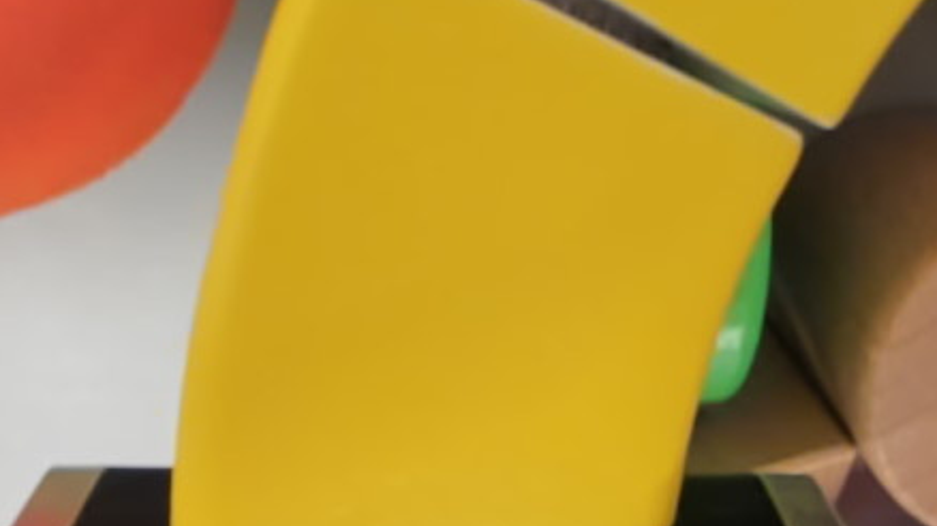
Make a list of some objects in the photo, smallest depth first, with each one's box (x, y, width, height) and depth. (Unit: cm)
- green plastic object: [700, 220, 72, 184]; 11.7 cm
- wooden block: [687, 329, 169, 171]; 12.9 cm

